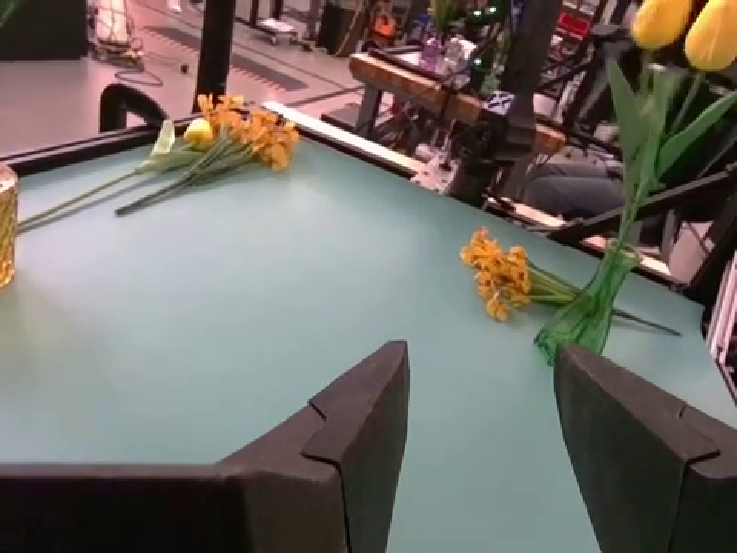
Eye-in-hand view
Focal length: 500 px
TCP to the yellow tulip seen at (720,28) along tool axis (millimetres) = 277
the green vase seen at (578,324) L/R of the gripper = right
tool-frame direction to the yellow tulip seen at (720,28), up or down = up
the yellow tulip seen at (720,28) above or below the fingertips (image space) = above
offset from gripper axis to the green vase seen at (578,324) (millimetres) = 121 to the right, then 151 down
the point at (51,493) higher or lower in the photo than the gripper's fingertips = lower
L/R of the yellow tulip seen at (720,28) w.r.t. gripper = right
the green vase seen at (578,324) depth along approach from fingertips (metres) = 0.35
